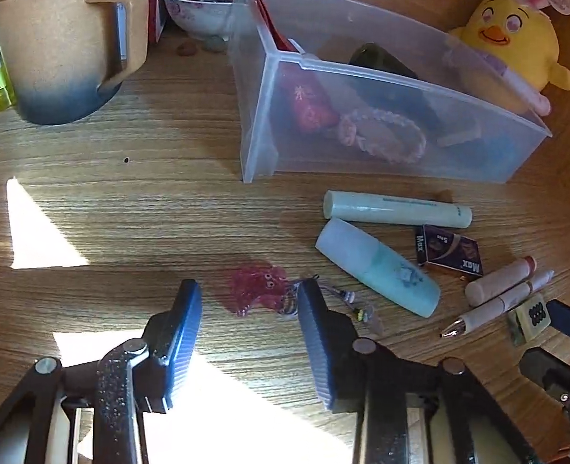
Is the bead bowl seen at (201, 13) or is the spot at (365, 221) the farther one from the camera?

bead bowl seen at (201, 13)

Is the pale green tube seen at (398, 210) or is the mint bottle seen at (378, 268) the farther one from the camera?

pale green tube

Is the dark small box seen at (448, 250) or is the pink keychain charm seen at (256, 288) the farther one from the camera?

dark small box

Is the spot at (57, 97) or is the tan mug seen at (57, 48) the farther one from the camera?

spot at (57, 97)

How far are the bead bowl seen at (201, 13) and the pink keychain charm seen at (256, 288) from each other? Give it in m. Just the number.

0.23

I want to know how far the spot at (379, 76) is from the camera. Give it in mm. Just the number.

121

